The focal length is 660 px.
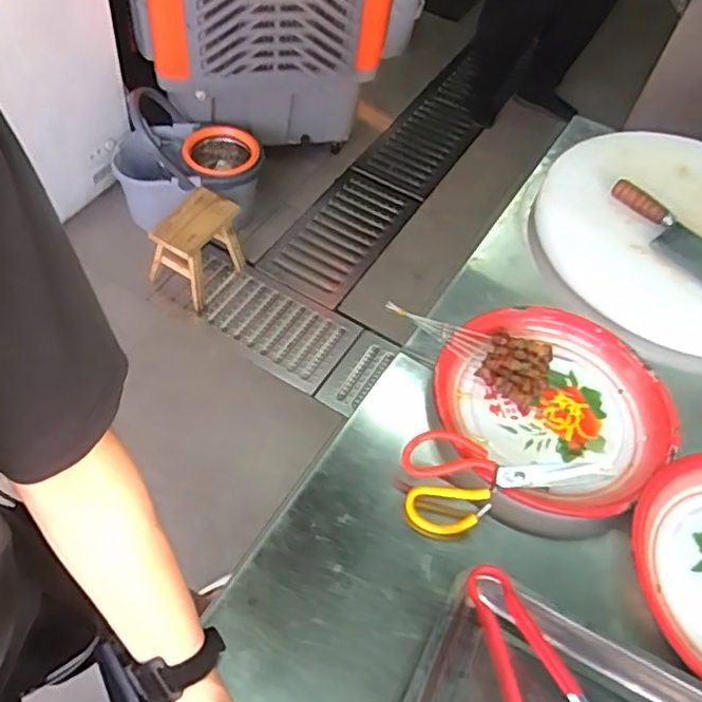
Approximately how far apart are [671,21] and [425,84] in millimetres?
879

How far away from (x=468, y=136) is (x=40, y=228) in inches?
91.76

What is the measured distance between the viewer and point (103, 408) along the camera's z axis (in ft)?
1.344

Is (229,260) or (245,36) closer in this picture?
(245,36)

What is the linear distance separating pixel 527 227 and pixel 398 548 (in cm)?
60.6

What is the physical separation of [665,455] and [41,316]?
0.774 m

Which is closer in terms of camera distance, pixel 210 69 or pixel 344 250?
pixel 210 69

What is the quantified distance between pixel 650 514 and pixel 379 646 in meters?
0.357

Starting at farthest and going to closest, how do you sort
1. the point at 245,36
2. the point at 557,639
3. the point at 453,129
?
the point at 453,129 > the point at 245,36 > the point at 557,639

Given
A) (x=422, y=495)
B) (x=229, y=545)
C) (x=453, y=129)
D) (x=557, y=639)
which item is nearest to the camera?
(x=557, y=639)

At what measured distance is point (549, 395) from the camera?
900 millimetres

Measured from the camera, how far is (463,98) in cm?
256.6

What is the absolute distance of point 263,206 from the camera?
2184 mm

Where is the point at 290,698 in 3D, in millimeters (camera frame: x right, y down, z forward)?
(-62, 352, 666)

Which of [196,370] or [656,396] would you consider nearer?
[656,396]

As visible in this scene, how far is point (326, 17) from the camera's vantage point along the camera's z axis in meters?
1.751

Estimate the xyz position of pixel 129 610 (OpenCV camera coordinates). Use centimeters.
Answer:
(-15.8, 18.5, 45.9)

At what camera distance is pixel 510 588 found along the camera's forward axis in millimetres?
720

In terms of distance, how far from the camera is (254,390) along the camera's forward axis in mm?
1808

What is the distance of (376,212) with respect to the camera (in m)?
2.218

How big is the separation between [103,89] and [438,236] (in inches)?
42.81

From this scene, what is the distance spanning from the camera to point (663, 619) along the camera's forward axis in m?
0.762

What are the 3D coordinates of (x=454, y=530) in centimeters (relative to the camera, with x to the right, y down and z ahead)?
(11.8, 20.9, 78.2)
